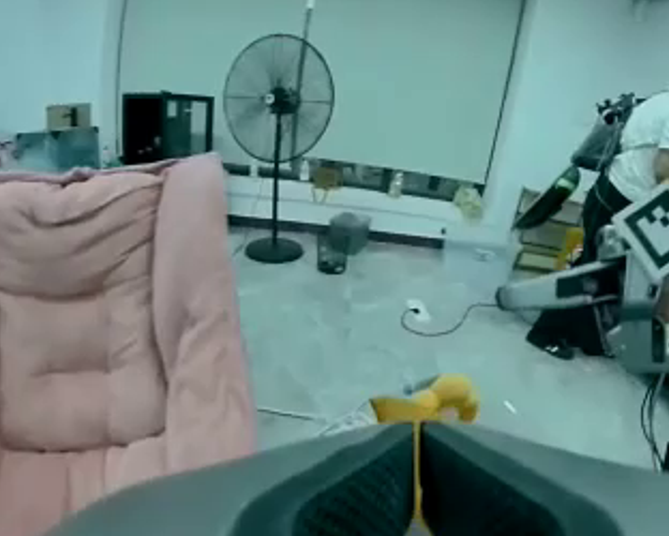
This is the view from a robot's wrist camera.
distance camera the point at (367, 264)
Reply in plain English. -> Around 2.31 meters.
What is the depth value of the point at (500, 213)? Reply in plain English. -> About 2.51 meters.
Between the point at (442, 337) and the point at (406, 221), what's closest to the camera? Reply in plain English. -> The point at (442, 337), I think.
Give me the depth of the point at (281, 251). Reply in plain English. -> Depth: 2.35 meters.
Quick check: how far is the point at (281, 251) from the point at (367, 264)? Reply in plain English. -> 0.62 meters or so.
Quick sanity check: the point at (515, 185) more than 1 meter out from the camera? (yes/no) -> yes
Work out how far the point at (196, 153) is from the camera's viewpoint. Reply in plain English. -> The depth is 2.35 meters.
